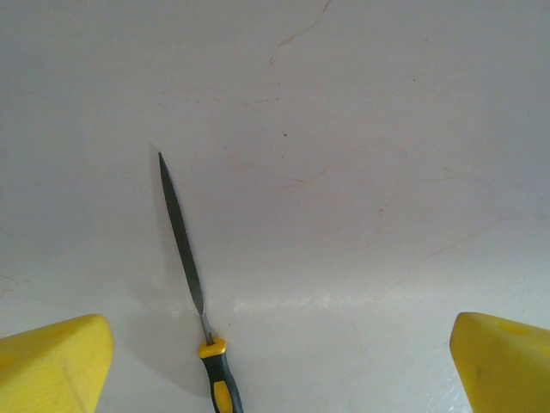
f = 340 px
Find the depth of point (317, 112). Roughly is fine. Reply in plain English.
Looking through the camera, point (317, 112) is about 183 mm away.
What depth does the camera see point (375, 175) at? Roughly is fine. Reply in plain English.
Point (375, 175) appears at a camera distance of 195 mm.
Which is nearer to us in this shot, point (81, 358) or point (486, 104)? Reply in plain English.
Depth-wise, of point (81, 358) and point (486, 104), the nearer is point (81, 358).
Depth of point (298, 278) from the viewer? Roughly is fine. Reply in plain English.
The camera depth at point (298, 278) is 204 mm.
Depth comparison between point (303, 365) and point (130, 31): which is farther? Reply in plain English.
In this photo, of point (303, 365) and point (130, 31), the more distant one is point (303, 365).
